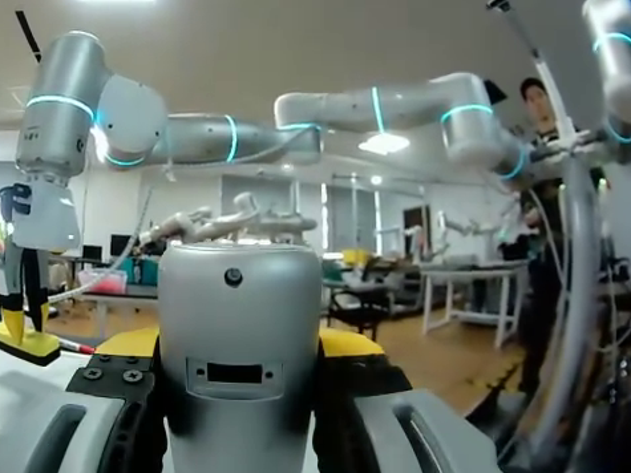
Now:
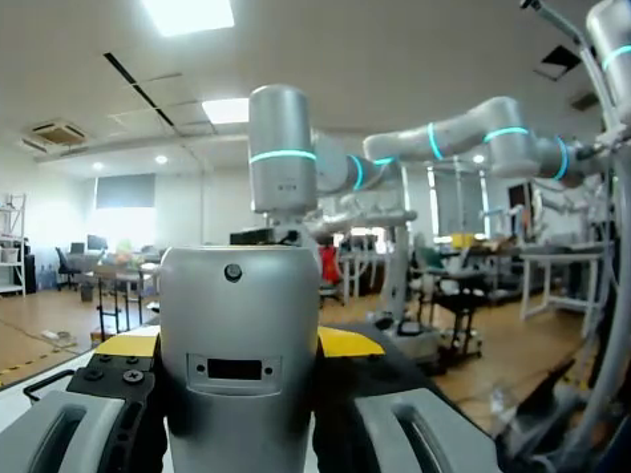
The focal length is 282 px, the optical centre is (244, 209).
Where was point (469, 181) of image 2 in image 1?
[365, 199]
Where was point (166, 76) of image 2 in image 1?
hidden
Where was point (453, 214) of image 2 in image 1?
[345, 231]
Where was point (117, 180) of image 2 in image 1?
[4, 165]
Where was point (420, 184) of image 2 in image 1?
[312, 199]
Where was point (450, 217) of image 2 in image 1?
[341, 234]
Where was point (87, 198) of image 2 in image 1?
out of view
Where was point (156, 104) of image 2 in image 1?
hidden
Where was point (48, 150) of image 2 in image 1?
out of view
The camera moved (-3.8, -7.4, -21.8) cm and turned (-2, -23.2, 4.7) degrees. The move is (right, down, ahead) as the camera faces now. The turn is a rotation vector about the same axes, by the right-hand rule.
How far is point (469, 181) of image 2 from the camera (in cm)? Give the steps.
Same point in image 1: (365, 199)
Lens distortion: too large to triangulate
Estimated depth: about 374.4 cm
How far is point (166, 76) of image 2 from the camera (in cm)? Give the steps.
Same point in image 1: hidden, so can't triangulate
Estimated depth: about 254.2 cm
